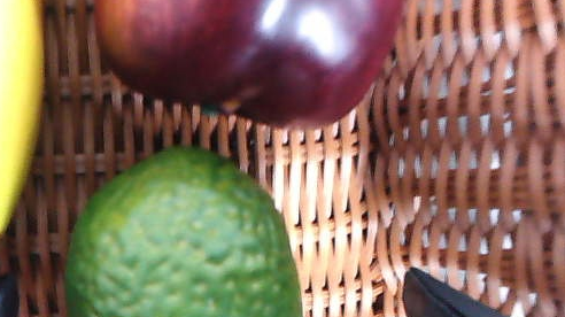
The move that takes the tool tip to the basket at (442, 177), in its own frame, is 59 mm to the right, 19 mm up and 21 mm forward.
